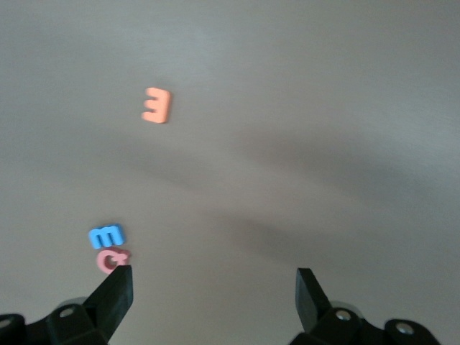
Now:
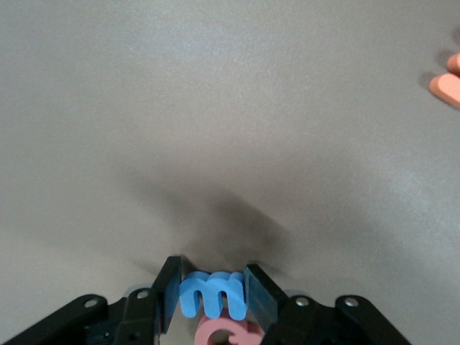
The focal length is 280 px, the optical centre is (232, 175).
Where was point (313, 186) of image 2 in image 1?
[119, 176]
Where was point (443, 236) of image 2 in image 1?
[186, 182]
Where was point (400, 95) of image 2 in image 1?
[136, 124]
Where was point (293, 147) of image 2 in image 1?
[103, 161]
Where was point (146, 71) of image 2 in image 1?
[29, 147]
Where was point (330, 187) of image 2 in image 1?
[126, 175]
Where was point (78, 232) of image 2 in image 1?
[31, 228]
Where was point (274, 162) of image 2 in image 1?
[98, 170]
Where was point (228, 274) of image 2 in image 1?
[100, 228]
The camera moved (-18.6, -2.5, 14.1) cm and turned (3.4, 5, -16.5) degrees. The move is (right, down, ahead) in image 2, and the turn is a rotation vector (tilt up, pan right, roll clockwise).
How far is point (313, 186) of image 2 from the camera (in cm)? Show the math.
Same point in image 1: (119, 176)
Lens distortion: small
Without the rotation = (119, 176) rotated by (-3.4, -5, 16.5) degrees = (92, 156)
Disparity in x = 92 - 313 = -221 px
Pixels from centre = 92 - 232 = -140 px
Depth = (focal length * move right - pixels from centre * move ahead) / disparity = (280 * (-18.6) - (-140) * 14.1) / (-221) = (-5208 - (-1974)) / (-221) = -3234 / (-221) = 14.6 cm
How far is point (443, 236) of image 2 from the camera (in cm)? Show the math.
Same point in image 1: (186, 182)
Lens distortion: small
Without the rotation = (186, 182) rotated by (-3.4, -5, 16.5) degrees = (158, 182)
Disparity in x = 158 - 443 = -285 px
Pixels from centre = 158 - 232 = -74 px
Depth = (focal length * move right - pixels from centre * move ahead) / disparity = (280 * (-18.6) - (-74) * 14.1) / (-285) = (-5208 - (-1043.4)) / (-285) = -4164.6 / (-285) = 14.6 cm
